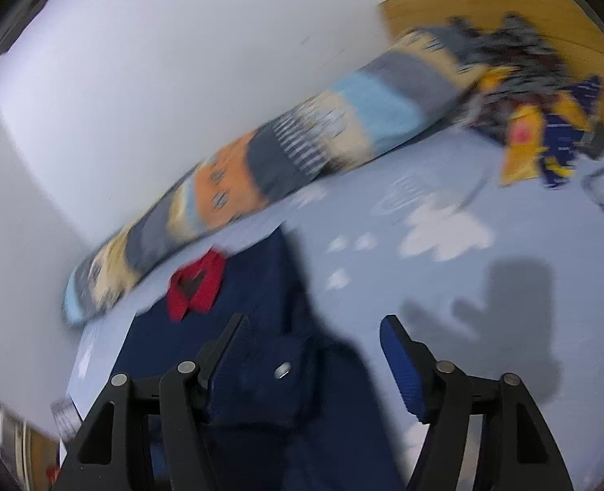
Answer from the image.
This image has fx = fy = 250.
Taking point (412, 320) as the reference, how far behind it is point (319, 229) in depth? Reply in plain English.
Along the optical axis, point (319, 229) lies beyond point (412, 320) by 7.0 in.
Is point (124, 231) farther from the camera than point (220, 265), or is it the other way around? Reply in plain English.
In this photo, of point (124, 231) and point (220, 265), the more distant one is point (124, 231).
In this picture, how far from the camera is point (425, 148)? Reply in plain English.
From the look of it, point (425, 148) is 16.7 in from the camera.
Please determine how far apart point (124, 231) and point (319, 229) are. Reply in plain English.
The actual distance between point (124, 231) and point (319, 229) is close to 25.0 in.
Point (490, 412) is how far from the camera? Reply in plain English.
Relative to the camera, point (490, 412) sits at a depth of 2.0 in.
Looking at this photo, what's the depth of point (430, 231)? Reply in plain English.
The z-distance from the camera to point (430, 231) is 11.3 in.
